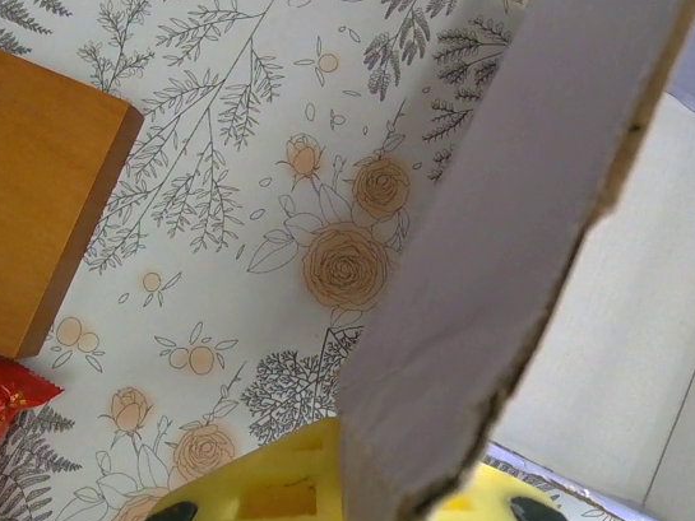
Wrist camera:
What's the depth of the spot at (686,201) in this frame (centimeters)?
Answer:
24.2 cm.
Is it the spot at (219,499) or the spot at (225,31) that's farther from the camera?
Answer:
The spot at (225,31).
From where this photo was taken, how far away is the spot at (307,213) (centimeters)?
Answer:
23.3 cm.
What's the z-distance of the spot at (17,115) from the camera (centimeters)?
Answer:
21.1 cm.
Work out how far the spot at (156,129) is from the camera's viewpoint. Give it in centimeters.
Answer:
23.2 cm.
i need the depth for the spot at (68,106)
Give it in centimeters.
Answer:
21.3 cm.
